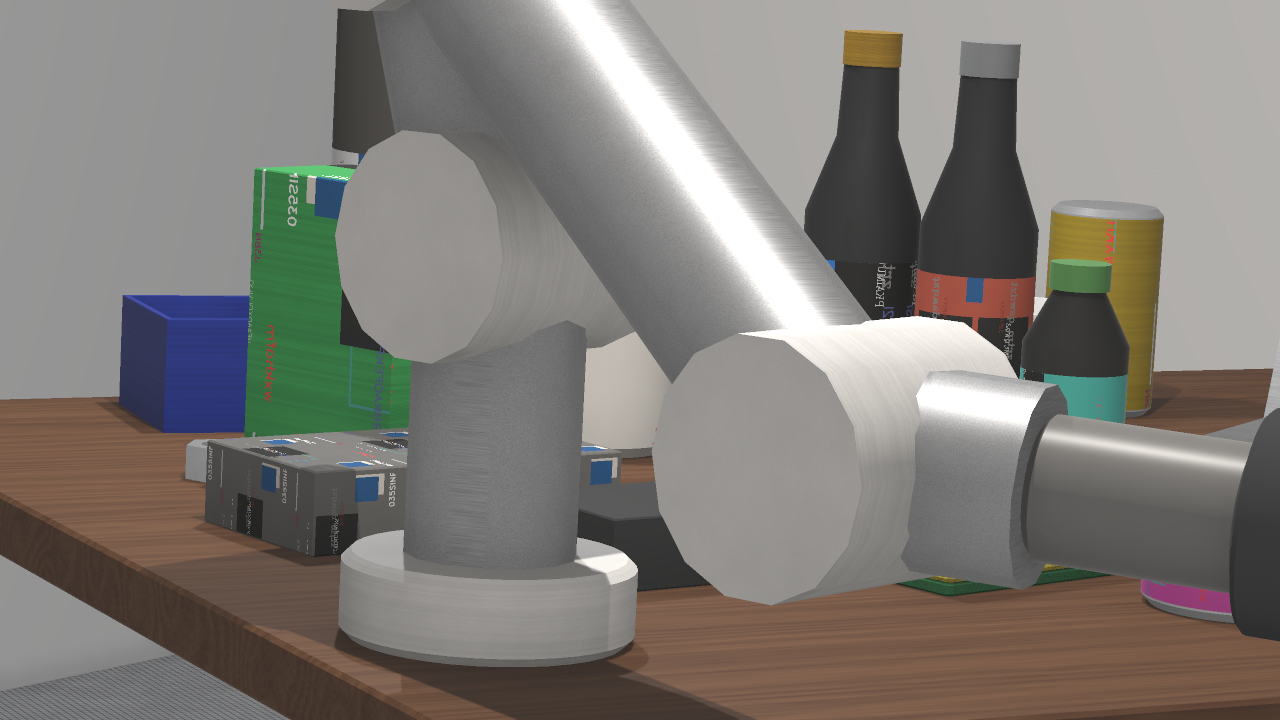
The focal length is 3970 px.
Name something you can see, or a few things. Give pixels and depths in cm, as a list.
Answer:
- bin [185,361]: 209.2 cm

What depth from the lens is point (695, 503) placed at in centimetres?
136.0

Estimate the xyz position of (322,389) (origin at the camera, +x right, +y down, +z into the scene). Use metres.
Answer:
(-0.155, 0.014, 1.937)

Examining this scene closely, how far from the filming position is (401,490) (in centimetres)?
179.4

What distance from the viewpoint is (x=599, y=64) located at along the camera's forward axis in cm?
147.8

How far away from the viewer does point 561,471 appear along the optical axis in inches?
62.51

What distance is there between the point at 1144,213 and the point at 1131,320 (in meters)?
0.063

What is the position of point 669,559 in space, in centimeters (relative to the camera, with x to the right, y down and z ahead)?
(1.3, 8.7, 173.8)

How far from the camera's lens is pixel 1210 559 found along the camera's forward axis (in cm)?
131.2

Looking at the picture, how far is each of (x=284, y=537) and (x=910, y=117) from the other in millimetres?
3244

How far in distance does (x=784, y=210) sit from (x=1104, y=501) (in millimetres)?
187

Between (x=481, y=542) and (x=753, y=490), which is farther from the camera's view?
(x=481, y=542)

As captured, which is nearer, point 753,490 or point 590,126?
point 753,490

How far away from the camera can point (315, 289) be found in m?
1.936

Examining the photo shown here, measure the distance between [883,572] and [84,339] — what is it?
3.705 meters

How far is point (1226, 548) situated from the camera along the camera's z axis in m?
1.307

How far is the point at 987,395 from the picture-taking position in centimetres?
134.2

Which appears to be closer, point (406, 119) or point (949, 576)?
point (949, 576)
